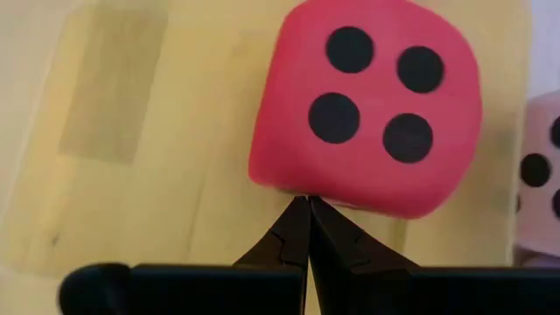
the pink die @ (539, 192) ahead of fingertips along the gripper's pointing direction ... 2.3 centimetres
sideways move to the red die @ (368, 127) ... right 1.9 centimetres
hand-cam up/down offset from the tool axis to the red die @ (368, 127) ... up 3.1 centimetres
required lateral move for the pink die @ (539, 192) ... right
